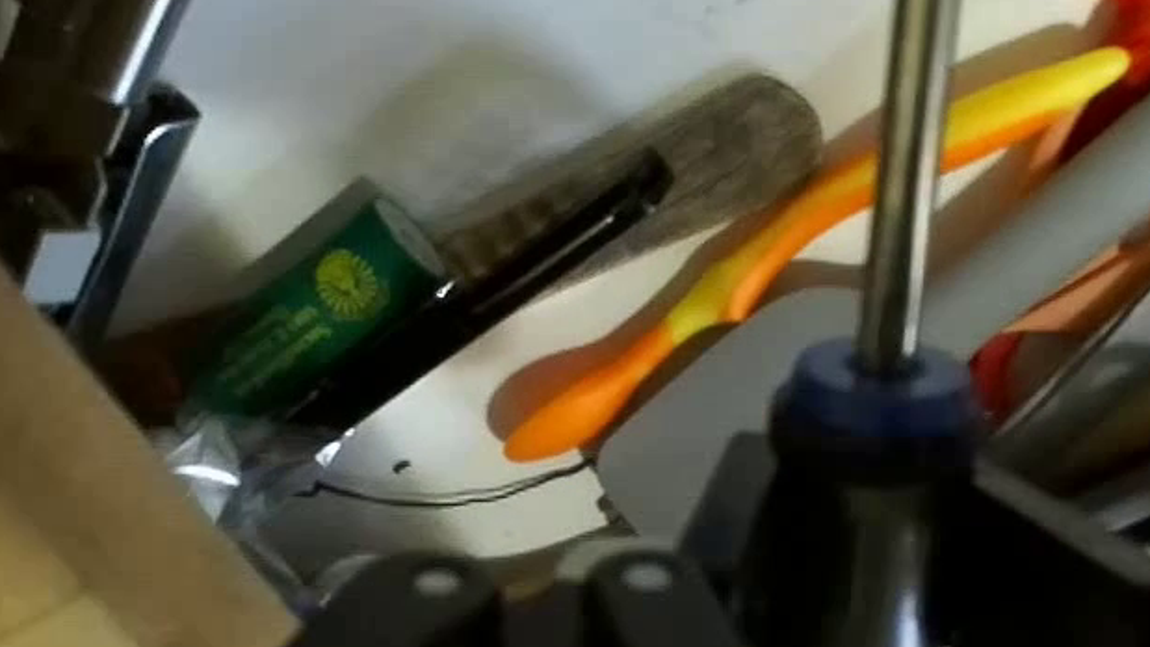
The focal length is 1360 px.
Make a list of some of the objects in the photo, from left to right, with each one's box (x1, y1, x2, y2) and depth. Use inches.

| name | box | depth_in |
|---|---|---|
| green cylinder | [188, 197, 451, 416] | 12.0 |
| black pen | [279, 152, 673, 429] | 12.1 |
| orange yellow plastic tool | [503, 48, 1130, 461] | 10.8 |

